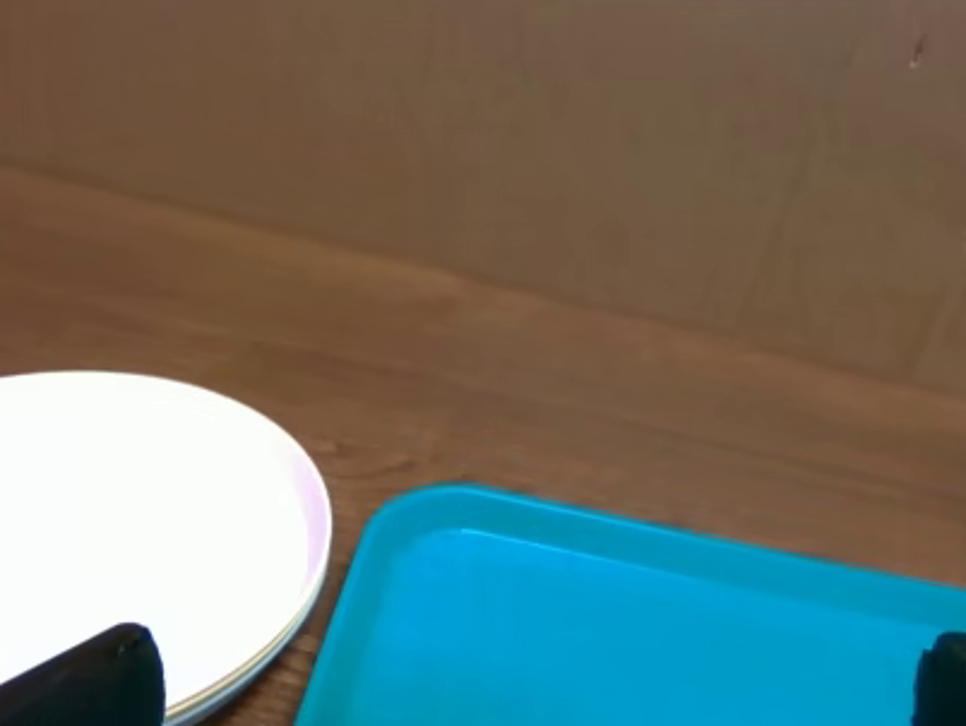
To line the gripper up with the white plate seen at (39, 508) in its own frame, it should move 8 in to the left and 4 in down.
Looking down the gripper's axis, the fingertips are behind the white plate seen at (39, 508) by 7 in.
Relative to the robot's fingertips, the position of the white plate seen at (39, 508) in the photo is higher.
